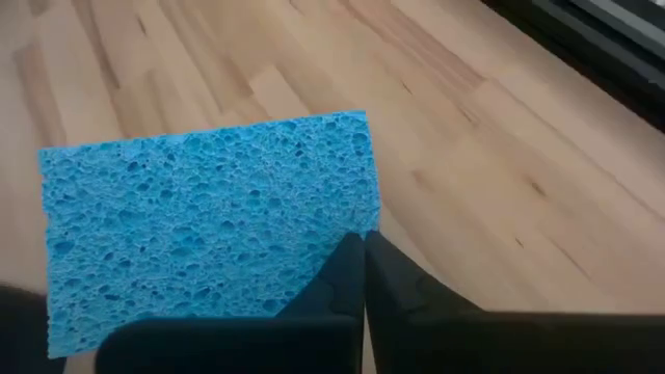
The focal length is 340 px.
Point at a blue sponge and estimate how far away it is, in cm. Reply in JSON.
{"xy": [202, 218], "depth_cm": 10.7}
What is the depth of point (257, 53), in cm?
24.3
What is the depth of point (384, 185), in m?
0.187
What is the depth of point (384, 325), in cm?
7.6
